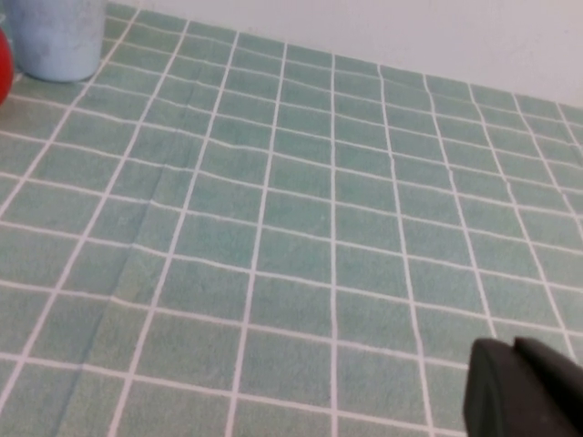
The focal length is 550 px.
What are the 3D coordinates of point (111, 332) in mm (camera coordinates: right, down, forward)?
(-86, 54, 276)

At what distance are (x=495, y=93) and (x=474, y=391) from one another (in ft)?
1.787

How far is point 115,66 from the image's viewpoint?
0.462 meters

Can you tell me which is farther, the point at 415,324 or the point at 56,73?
the point at 56,73

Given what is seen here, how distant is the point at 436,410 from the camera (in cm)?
28.6

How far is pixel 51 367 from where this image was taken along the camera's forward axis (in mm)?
255

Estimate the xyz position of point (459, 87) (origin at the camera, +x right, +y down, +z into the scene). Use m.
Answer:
(0.184, -0.144, 0.583)

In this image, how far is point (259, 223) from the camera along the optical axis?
358 mm

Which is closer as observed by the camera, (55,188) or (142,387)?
(142,387)

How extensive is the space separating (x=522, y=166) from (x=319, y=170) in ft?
0.647

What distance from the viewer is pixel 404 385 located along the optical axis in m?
0.292

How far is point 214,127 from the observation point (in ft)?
1.406

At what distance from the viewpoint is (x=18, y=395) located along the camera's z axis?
24.3 cm

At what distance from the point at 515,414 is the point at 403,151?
398 millimetres

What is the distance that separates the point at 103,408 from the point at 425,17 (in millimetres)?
475

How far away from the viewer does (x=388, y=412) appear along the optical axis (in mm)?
278

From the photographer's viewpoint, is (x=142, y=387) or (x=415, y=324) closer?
(x=142, y=387)
